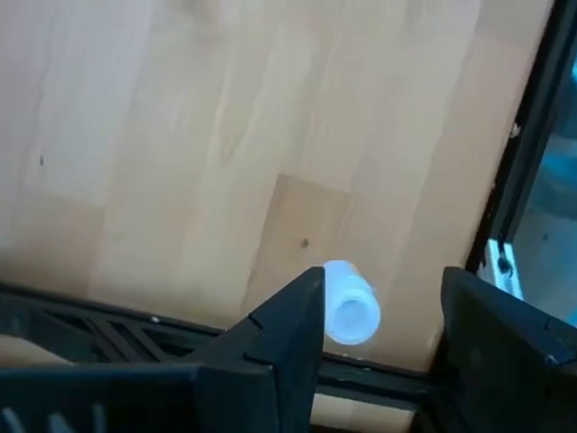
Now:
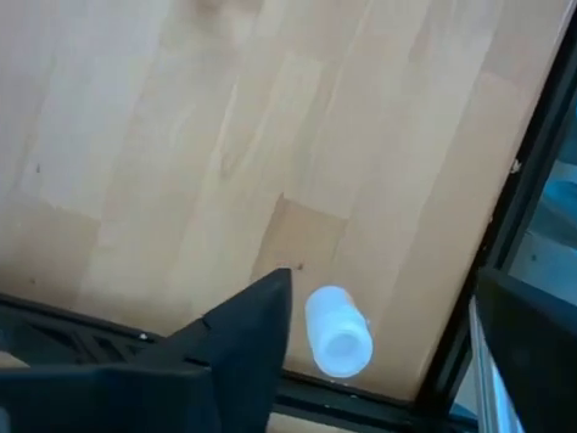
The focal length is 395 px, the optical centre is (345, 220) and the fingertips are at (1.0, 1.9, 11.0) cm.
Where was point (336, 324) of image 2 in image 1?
[343, 292]
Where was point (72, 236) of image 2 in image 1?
[79, 226]
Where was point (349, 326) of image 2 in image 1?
[357, 295]
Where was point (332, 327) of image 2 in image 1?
[340, 296]
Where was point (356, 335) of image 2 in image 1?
[363, 302]
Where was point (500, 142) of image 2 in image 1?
[499, 105]
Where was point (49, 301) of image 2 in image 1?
[62, 289]
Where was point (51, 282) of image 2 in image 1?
[62, 272]
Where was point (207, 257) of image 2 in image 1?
[213, 240]
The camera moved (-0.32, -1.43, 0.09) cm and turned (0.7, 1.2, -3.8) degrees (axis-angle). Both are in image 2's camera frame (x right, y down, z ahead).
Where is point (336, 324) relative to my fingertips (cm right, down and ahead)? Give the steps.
In image 1: (343, 292)
Lens distortion: small
Without the rotation = (343, 292) rotated by (-0.7, -1.2, 3.8) degrees = (330, 296)
Parallax in y = 296 - 324 = -28 px
Pixels from centre = 296 - 220 = 76 px
Depth = (focal length · move down - pixels from centre · move ahead) / parallax = (395 · (-1.43) - 76 · 0.09) / (-28) = (-564.85 - 6.84) / (-28) = -571.69 / (-28) = 20.4 cm
Right of the camera = (x - centre x) · depth / focal length = (336 - 345) · 20.4 / 395 = -0.5 cm
Down from the camera = (y - centre y) · depth / focal length = (324 - 220) · 20.4 / 395 = 5.4 cm
From the fingertips = (right, down, depth) - fingertips = (-0.5, 5.4, 20.4) - (1.0, 1.9, 11.0) = (-1.5, 3.5, 9.4) cm
If I closed now, would that point be between the fingertips? no
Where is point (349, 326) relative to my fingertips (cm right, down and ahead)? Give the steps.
In image 1: (357, 295)
Lens distortion: small
Without the rotation = (357, 295) rotated by (-0.7, -1.2, 3.8) degrees = (344, 300)
Parallax in y = 300 - 326 = -26 px
Pixels from centre = 300 - 220 = 80 px
Depth = (focal length · move down - pixels from centre · move ahead) / parallax = (395 · (-1.43) - 80 · 0.09) / (-26) = (-564.85 - 7.2) / (-26) = -572.05 / (-26) = 22.0 cm
Right of the camera = (x - centre x) · depth / focal length = (349 - 345) · 22.0 / 395 = 0.2 cm
Down from the camera = (y - centre y) · depth / focal length = (326 - 220) · 22.0 / 395 = 5.9 cm
From the fingertips = (right, down, depth) - fingertips = (0.2, 5.9, 22.0) - (1.0, 1.9, 11.0) = (-0.8, 4.0, 11.0) cm
If I closed now, would that point be between the fingertips? no
